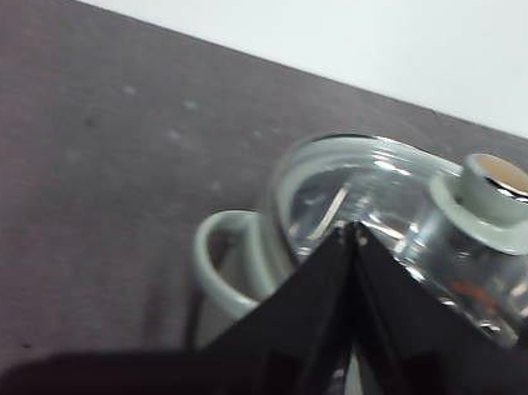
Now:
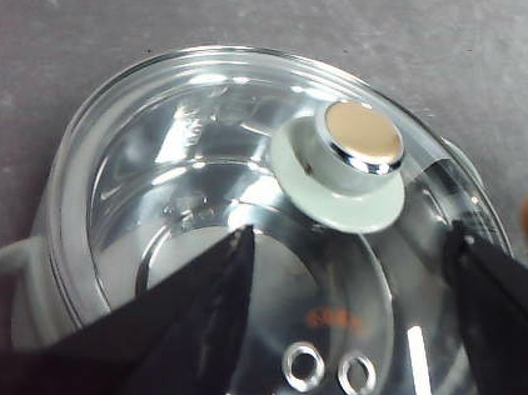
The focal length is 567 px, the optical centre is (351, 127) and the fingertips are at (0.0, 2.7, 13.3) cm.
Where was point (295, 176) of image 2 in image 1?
[450, 204]
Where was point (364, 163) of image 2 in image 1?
[508, 191]
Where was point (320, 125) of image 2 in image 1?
[474, 163]
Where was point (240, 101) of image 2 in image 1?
[397, 188]
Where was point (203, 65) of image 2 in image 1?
[373, 153]
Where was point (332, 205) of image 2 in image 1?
[478, 227]
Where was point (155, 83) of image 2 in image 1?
[339, 154]
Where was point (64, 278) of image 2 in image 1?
[284, 232]
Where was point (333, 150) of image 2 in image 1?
[484, 179]
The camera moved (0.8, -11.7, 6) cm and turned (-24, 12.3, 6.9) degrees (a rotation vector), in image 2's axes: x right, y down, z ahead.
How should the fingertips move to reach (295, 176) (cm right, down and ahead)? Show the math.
Same point in image 1: (450, 204)
Lens distortion: small
Corrected for the turn = (450, 204) rotated by (24, -12.3, -6.9) degrees = (321, -44)
Shift in y = -44 - 176 = -220 px
Pixels from centre = -44 - 127 = -171 px
Depth = (focal length * move down - pixels from centre * move ahead) / shift = (567 * (-11.7) - (-171) * 6) / (-220) = (-6633.9 - (-1026)) / (-220) = -5607.9 / (-220) = 25.5 cm
Right of the camera = (x - centre x) * depth / focal length = (295 - 351) * 25.5 / 567 = -2.5 cm
Down from the camera = (y - centre y) * depth / focal length = (176 - 127) * 25.5 / 567 = 2.2 cm
Offset = (right, down, depth) - fingertips = (-2.5, 2.2, 25.5) - (0.0, 2.7, 13.3) = (-2.5, -0.5, 12.2) cm
Would the fingertips close on that exact spot? no
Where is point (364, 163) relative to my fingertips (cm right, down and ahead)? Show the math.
Same point in image 1: (508, 191)
Lens distortion: small
Corrected for the turn = (508, 191) rotated by (24, -12.3, -6.9) degrees = (377, -63)
Shift in y = -63 - 163 = -226 px
Pixels from centre = -63 - 127 = -190 px
Depth = (focal length * move down - pixels from centre * move ahead) / shift = (567 * (-11.7) - (-190) * 6) / (-226) = (-6633.9 - (-1140)) / (-226) = -5493.9 / (-226) = 24.3 cm
Right of the camera = (x - centre x) * depth / focal length = (364 - 351) * 24.3 / 567 = 0.6 cm
Down from the camera = (y - centre y) * depth / focal length = (163 - 127) * 24.3 / 567 = 1.5 cm
Offset = (right, down, depth) - fingertips = (0.6, 1.5, 24.3) - (0.0, 2.7, 13.3) = (0.6, -1.2, 11.0) cm
Would the fingertips close on that exact spot? no
